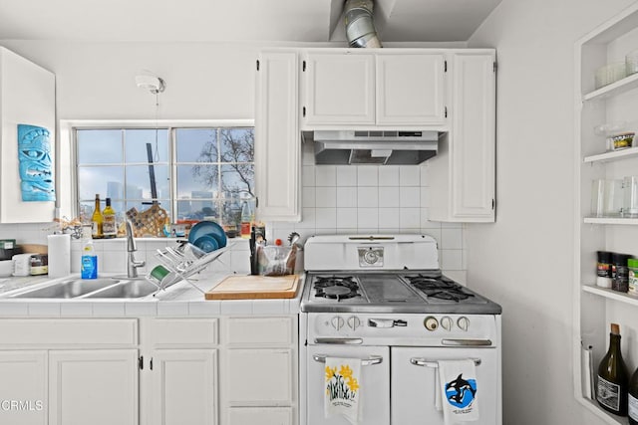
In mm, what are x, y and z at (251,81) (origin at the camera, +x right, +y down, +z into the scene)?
(-463, -905, 2279)

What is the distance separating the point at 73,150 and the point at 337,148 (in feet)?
6.40

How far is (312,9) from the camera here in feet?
6.26

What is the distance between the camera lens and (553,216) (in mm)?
1436

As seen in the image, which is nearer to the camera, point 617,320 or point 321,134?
point 617,320

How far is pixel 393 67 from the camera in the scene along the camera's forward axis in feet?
6.31

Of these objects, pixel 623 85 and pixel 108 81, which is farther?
pixel 108 81

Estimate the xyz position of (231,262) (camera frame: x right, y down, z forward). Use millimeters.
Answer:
(-604, 345, 2293)

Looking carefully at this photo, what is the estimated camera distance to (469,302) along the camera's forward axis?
1589 mm

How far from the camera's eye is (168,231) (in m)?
2.36

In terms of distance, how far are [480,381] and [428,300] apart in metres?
0.41

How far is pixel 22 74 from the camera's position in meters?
2.07

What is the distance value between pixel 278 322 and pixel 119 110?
6.05 ft

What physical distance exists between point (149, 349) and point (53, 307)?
19.9 inches

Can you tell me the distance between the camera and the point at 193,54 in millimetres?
2279

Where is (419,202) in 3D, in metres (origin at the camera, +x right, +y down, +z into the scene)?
(0.70, -0.07, 2.33)

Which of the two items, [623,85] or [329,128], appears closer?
[623,85]

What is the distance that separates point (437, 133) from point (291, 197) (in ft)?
3.07

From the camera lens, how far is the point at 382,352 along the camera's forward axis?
1.53 meters

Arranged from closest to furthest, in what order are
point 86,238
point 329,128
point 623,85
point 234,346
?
point 623,85, point 234,346, point 329,128, point 86,238

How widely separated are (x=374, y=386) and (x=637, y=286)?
1.06 meters

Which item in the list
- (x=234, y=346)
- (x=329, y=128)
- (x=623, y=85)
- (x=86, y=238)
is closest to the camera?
(x=623, y=85)

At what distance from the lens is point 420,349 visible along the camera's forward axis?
152cm
